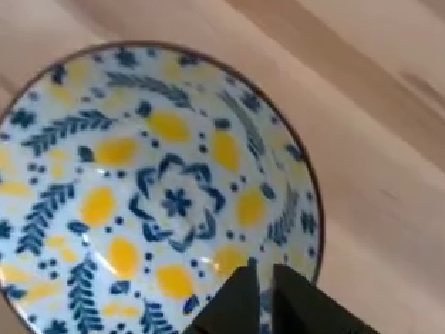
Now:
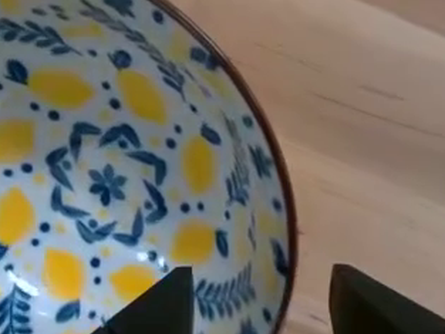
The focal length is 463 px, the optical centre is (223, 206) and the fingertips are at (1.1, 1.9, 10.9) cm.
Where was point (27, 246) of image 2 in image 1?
[102, 231]
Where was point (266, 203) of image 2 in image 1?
[302, 249]
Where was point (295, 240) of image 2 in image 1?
[317, 278]
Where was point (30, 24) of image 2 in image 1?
[173, 87]
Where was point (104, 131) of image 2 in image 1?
[187, 165]
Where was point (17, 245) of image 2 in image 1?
[96, 228]
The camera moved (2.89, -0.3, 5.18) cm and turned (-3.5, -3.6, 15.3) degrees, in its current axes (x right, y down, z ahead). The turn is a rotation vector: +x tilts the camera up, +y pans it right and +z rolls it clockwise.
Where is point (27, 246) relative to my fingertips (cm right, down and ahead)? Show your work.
Same point in image 1: (102, 231)
Lens distortion: small
Without the rotation = (102, 231) rotated by (3.5, 3.6, -15.3) degrees = (140, 230)
Shift in x = 140 - 27 = 113 px
Pixels from centre = 140 - 223 = -83 px
Depth = (focal length * move right - pixels from centre * move ahead) / shift = (463 * 2.89 - (-83) * 5.18) / 113 = (1338.07 - (-429.94)) / 113 = 1768.01 / 113 = 15.6 cm
Right of the camera = (x - centre x) * depth / focal length = (27 - 223) * 15.6 / 463 = -6.6 cm
Down from the camera = (y - centre y) * depth / focal length = (246 - 206) * 15.6 / 463 = 1.3 cm
From the fingertips = (right, down, depth) - fingertips = (-6.6, 1.3, 15.6) - (1.1, 1.9, 10.9) = (-7.7, -0.6, 4.7) cm
Between the fingers? no
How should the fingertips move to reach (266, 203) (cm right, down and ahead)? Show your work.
Same point in image 1: (302, 249)
Lens distortion: small
Without the rotation = (302, 249) rotated by (3.5, 3.6, -15.3) degrees = (337, 195)
Shift in x = 337 - 266 = 71 px
Pixels from centre = 337 - 223 = 114 px
Depth = (focal length * move right - pixels from centre * move ahead) / shift = (463 * 2.89 - 114 * 5.18) / 71 = (1338.07 - 590.52) / 71 = 747.55 / 71 = 10.5 cm
Right of the camera = (x - centre x) * depth / focal length = (266 - 223) * 10.5 / 463 = 1.0 cm
Down from the camera = (y - centre y) * depth / focal length = (203 - 206) * 10.5 / 463 = -0.1 cm
From the fingertips = (right, down, depth) - fingertips = (1.0, -0.1, 10.5) - (1.1, 1.9, 10.9) = (-0.1, -2.0, -0.4) cm
Between the fingers? no
